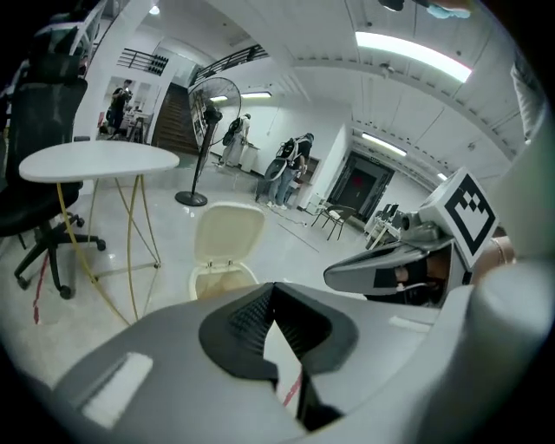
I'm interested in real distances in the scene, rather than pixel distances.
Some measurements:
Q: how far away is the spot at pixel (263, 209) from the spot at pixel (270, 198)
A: 0.45 m.
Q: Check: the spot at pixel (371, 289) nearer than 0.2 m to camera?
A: Yes.
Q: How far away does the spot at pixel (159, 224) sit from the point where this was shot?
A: 0.91 m.
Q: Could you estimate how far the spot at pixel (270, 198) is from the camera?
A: 2.60 m.
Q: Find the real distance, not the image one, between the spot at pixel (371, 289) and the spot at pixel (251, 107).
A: 5.34 m.
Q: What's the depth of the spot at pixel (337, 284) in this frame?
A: 0.13 m.
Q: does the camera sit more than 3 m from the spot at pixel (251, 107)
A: Yes.
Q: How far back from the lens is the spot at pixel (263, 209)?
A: 2.25 m.
